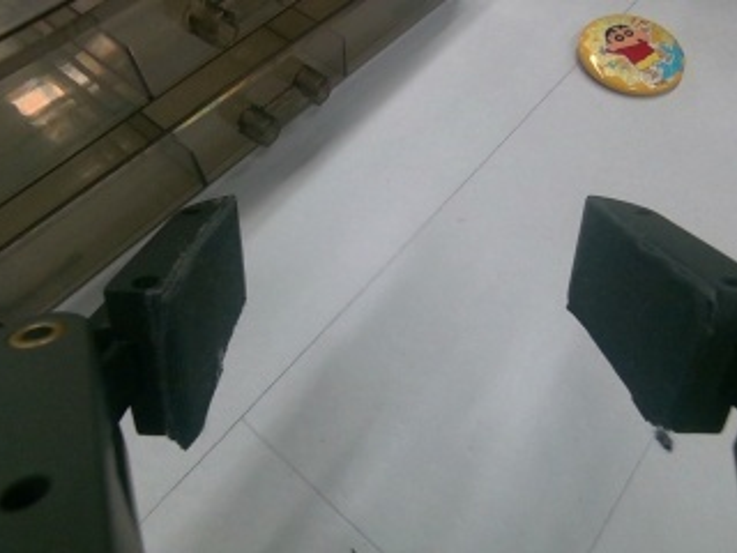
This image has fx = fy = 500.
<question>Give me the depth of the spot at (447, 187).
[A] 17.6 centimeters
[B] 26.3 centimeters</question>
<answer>[A] 17.6 centimeters</answer>
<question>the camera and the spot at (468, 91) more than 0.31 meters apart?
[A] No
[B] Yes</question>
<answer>[A] No</answer>
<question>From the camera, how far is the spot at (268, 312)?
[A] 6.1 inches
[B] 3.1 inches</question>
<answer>[A] 6.1 inches</answer>
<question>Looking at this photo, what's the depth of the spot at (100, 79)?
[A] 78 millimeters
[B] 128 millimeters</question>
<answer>[B] 128 millimeters</answer>
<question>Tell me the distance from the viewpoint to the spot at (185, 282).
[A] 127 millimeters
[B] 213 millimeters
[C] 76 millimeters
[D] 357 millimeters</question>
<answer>[C] 76 millimeters</answer>
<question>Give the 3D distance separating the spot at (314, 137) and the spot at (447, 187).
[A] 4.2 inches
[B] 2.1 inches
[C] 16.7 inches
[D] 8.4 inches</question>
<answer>[B] 2.1 inches</answer>
